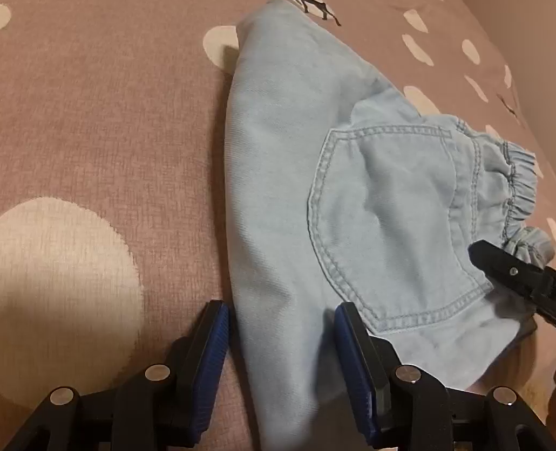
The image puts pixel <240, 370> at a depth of 11.0 centimetres.
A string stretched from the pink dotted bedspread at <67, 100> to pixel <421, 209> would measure 17.8 centimetres.
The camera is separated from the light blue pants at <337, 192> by 14.1 centimetres.
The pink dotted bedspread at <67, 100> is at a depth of 12.2 centimetres.
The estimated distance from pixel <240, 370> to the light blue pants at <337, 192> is 8.3 centimetres.
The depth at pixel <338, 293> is 12.8 centimetres.
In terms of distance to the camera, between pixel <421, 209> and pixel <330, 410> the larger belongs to pixel <421, 209>.
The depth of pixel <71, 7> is 15.1 centimetres.
